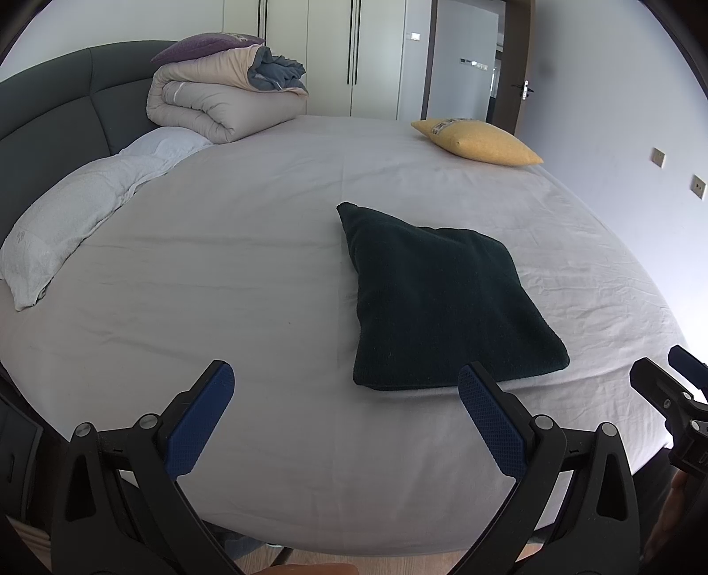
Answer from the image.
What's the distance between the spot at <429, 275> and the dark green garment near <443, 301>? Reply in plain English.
The 3D distance between the spot at <429, 275> and the dark green garment near <443, 301> comes to 4 centimetres.

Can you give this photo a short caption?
Gripper above a bed

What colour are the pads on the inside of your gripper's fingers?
The pads are dark blue.

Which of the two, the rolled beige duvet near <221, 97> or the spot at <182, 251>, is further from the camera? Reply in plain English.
Of the pair the rolled beige duvet near <221, 97> and the spot at <182, 251>, the one farther out is the rolled beige duvet near <221, 97>.

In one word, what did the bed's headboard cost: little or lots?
Unknown

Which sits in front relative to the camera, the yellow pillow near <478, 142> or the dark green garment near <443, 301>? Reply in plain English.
Of the yellow pillow near <478, 142> and the dark green garment near <443, 301>, the lower depth value goes to the dark green garment.

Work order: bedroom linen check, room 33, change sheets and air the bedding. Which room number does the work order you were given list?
Room 33

